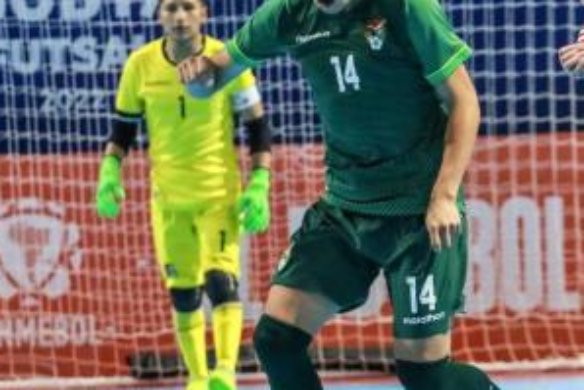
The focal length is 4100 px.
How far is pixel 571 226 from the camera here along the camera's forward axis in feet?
84.5

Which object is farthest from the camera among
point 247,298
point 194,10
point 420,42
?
point 247,298

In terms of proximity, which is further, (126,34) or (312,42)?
(126,34)

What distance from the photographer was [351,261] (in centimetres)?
1269

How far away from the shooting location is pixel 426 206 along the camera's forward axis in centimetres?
1277

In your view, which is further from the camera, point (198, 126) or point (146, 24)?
point (146, 24)

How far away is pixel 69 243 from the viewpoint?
25.6 m

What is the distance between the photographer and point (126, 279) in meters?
25.8

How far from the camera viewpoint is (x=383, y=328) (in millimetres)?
25508

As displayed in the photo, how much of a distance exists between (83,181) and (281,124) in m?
2.09

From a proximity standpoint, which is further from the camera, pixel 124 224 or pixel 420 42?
pixel 124 224

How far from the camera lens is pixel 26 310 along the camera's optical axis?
2541 centimetres

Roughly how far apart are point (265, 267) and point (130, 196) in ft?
3.41

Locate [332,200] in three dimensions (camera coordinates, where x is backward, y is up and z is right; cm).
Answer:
(-1288, -2, 13)

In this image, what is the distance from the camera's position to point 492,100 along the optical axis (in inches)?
1062

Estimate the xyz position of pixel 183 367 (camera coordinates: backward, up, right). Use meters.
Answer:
(-25.56, -1.07, -0.68)

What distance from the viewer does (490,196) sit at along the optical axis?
2557cm

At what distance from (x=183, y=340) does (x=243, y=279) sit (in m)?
2.98

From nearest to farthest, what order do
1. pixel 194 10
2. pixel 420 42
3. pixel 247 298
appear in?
pixel 420 42, pixel 194 10, pixel 247 298

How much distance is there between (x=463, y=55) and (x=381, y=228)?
599 mm

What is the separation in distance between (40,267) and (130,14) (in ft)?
10.1

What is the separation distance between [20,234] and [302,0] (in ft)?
42.0

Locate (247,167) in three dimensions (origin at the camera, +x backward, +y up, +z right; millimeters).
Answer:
(-25651, 172, -276)
